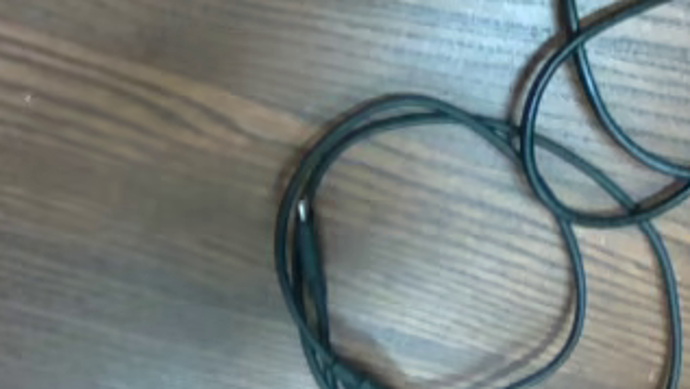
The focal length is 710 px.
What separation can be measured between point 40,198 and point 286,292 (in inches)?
3.63

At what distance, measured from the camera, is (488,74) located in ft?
0.838

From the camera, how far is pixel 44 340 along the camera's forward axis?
0.277 meters

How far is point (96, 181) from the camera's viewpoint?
0.868 ft

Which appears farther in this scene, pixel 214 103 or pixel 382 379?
pixel 382 379

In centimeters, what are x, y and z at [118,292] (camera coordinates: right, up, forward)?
(-8.2, -3.6, 27.3)

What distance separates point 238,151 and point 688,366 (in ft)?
0.665

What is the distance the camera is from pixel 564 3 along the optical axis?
0.247 m

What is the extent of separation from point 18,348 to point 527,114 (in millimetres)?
207

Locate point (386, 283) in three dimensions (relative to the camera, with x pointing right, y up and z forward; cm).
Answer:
(1.6, -3.4, 27.2)

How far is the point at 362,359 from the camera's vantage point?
279 millimetres

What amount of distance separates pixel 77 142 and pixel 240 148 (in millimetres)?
56

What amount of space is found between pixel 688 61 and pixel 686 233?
0.068 m

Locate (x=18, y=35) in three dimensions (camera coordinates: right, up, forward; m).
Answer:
(-0.108, 0.053, 0.255)

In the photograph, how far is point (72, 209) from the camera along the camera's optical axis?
0.267 m

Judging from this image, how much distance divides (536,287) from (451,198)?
0.050m

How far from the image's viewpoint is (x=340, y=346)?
0.278m

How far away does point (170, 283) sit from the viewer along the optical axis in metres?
0.273

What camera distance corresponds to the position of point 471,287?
272 millimetres
